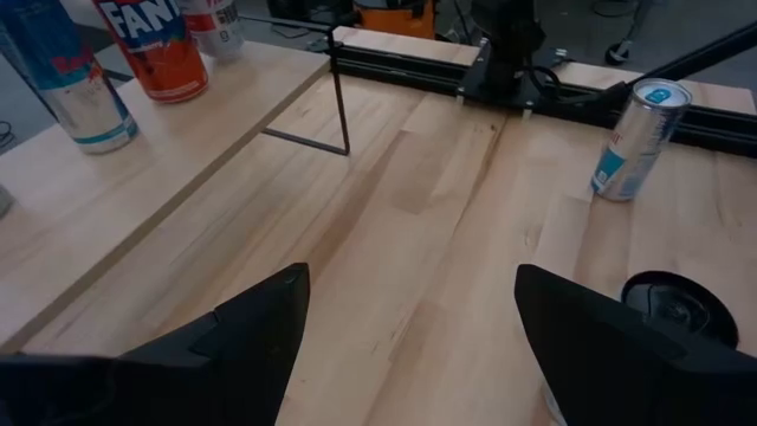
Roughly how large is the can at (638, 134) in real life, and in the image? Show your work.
Physical size ~ 13.9 cm
Endpoints: (603, 195), (670, 81)
Size in the image = sqrt((670 - 603)**2 + (195 - 81)**2) = 132 px
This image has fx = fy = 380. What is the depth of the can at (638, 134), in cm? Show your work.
Depth = focal length * physical size / size in the image = 380 * 13.9 / 132 = 40.0 cm
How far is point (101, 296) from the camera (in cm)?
41.8
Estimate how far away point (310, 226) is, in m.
0.468
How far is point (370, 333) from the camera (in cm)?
37.3
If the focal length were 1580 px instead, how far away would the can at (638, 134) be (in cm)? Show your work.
Depth = focal length * physical size / size in the image = 1580 * 13.9 / 132 = 166.4 cm
